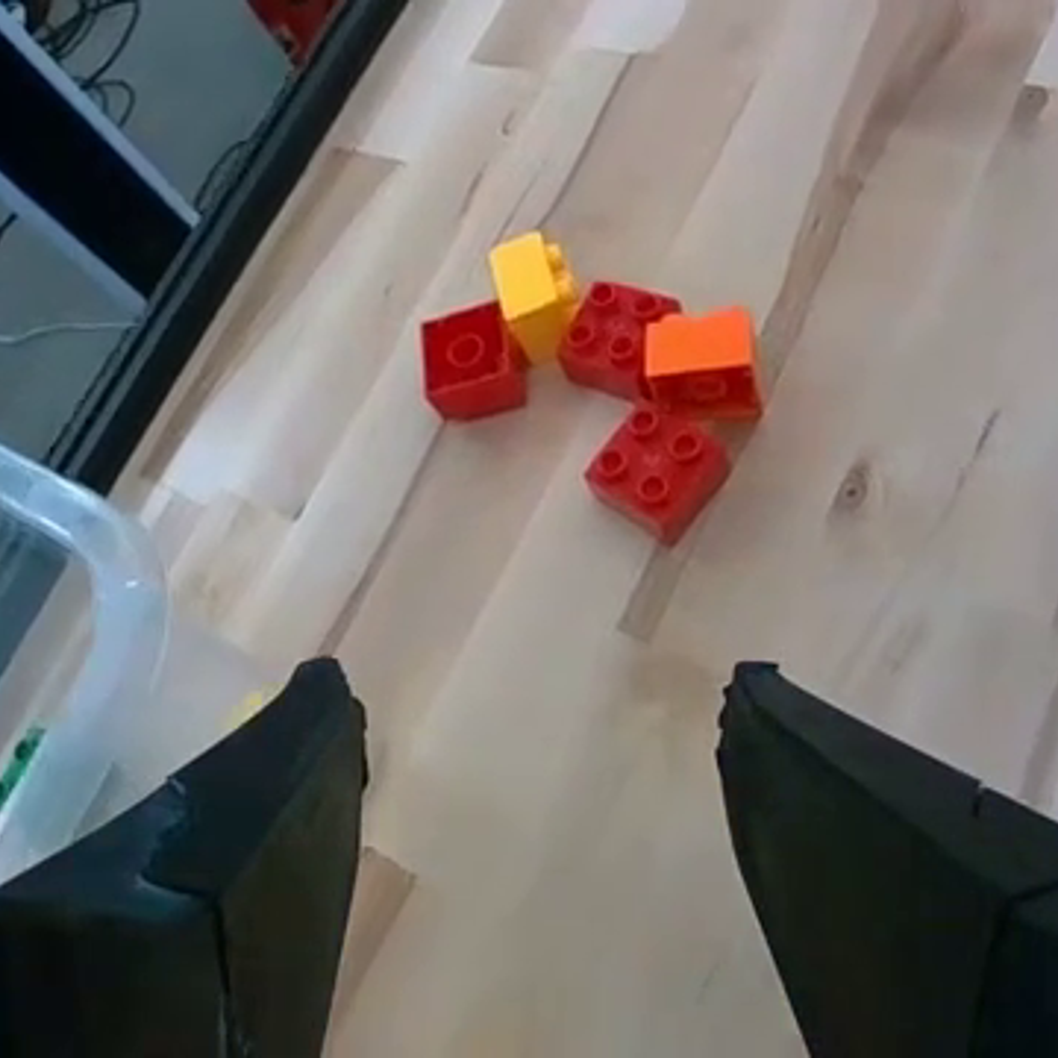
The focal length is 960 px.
[request] Keeping the camera still, which direction would the orange block at pixel x=700, y=348 have to move to be centred left-to-right in the image? Answer left or right.
[reply] Left
[request] Given the location of the orange block at pixel x=700, y=348, what camera-frame translation (left/right, up/down, forward/back) would bring the red block at pixel x=662, y=465 to it? [cm]
[reply] Right: 1 centimetre / up: 4 centimetres / back: 0 centimetres
[request] Please state whether the yellow block at pixel x=539, y=292 is down or up from the red block at pixel x=662, y=465 in the image frame.
[reply] Up
[request] The yellow block at pixel x=539, y=292 stays put; if you carried the orange block at pixel x=700, y=348 there, would you move it right or left across the image?
[reply] Left
[request] Based on the photo, is the red block at pixel x=662, y=465 narrow enough to grip with fingers that open to 5 centimetres? (Y/N)
[reply] Y
[request] Would you say the yellow block at pixel x=539, y=292 is wider than 4 centimetres? (Y/N)
[reply] N
